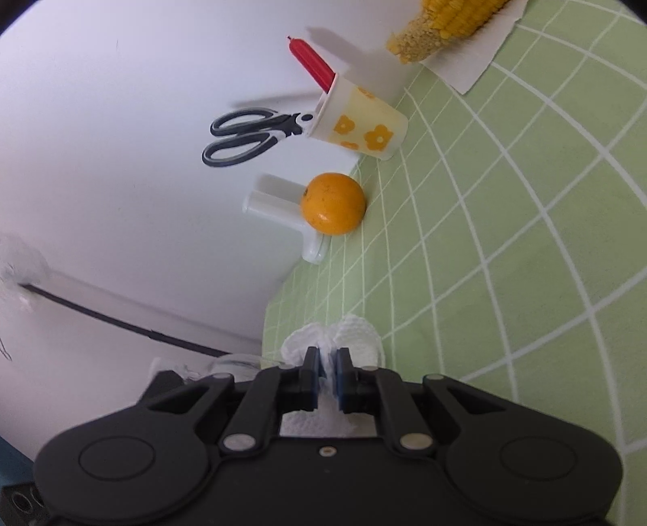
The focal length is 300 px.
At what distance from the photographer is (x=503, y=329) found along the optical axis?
0.11m

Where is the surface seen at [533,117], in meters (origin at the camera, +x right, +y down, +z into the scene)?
(0.100, -0.082, 0.107)

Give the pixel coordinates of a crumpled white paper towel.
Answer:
(356,333)

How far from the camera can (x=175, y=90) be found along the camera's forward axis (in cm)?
27.4

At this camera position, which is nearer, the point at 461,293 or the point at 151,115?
the point at 461,293

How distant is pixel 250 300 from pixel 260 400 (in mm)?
601

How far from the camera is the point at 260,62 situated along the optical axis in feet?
0.84

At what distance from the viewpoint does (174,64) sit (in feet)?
0.81

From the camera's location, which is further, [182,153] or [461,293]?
[182,153]

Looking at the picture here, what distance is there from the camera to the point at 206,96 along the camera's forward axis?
0.940 ft

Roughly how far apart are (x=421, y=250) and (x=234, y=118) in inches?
10.32

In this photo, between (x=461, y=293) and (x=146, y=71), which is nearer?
(x=461, y=293)

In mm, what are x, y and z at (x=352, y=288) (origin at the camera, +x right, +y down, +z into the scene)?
(19, 5, 271)

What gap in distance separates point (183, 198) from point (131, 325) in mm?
431

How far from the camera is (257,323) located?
73.8 centimetres

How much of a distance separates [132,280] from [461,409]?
756 mm

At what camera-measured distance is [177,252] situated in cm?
52.5

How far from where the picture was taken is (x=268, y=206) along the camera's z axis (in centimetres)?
38.0
